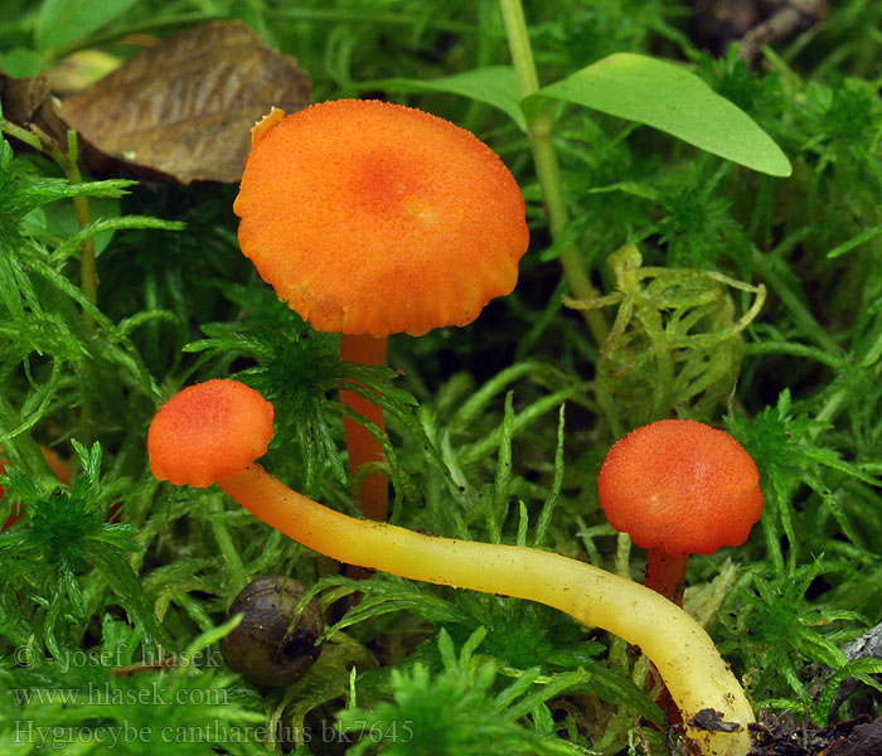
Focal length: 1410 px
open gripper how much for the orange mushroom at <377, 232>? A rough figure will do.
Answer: 2 centimetres
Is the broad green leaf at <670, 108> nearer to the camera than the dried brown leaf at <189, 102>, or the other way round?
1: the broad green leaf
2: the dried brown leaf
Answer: 1
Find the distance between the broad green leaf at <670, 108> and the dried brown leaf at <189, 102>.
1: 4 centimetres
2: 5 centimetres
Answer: 2
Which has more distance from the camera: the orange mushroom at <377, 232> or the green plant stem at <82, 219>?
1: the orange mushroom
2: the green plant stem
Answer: 2
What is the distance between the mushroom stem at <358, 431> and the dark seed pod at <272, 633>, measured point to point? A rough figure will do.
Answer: 2 centimetres
